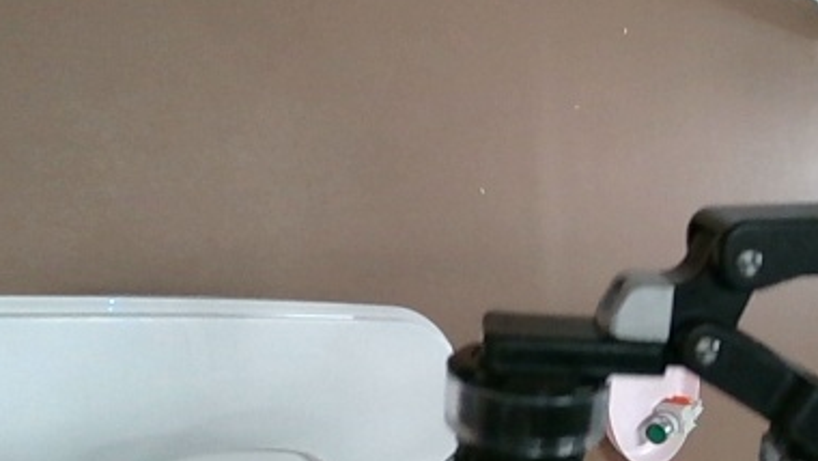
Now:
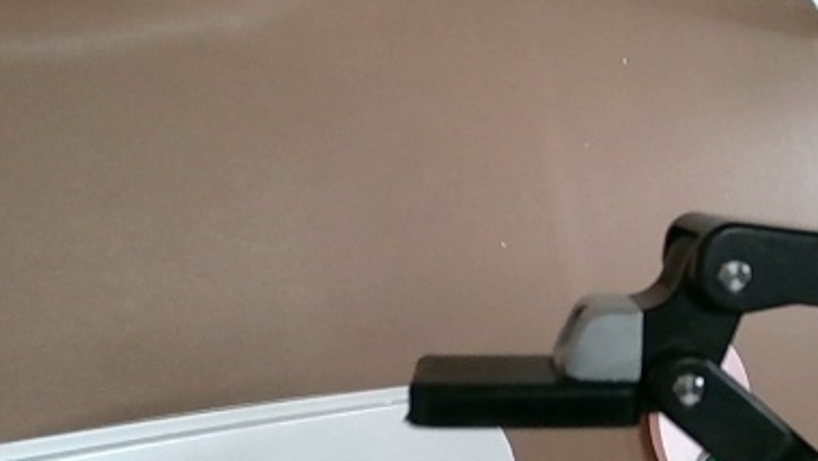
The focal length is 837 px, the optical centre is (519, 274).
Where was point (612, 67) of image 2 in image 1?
[613, 35]
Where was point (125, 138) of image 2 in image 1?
[129, 29]
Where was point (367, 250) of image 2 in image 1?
[350, 176]
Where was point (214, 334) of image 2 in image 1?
[191, 233]
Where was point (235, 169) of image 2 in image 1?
[232, 76]
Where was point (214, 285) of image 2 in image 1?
[197, 185]
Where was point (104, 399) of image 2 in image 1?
[78, 279]
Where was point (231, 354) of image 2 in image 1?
[206, 255]
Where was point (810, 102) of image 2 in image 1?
[800, 101]
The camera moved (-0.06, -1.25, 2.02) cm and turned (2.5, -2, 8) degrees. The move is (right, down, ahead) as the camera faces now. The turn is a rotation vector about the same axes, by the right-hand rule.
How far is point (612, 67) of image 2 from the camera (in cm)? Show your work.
In image 1: (613, 35)
Lens distortion: small
Corrected for the turn = (613, 35) rotated by (-2.5, 2, -8) degrees = (610, 60)
Shift in y = 60 - 67 = -7 px, too small to triangulate
Estimated depth ~ 88.0 cm
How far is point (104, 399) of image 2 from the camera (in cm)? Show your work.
In image 1: (78, 279)
Lens distortion: small
Corrected for the turn = (78, 279) rotated by (-2.5, 2, -8) degrees = (121, 373)
Shift in y = 373 - 399 = -26 px
Pixels from centre = 373 - 274 = 99 px
Depth = (focal length * move down - pixels from centre * move ahead) / shift = (837 * (-1.25) - 99 * 2.02) / (-26) = (-1046.25 - 199.98) / (-26) = -1246.23 / (-26) = 47.9 cm
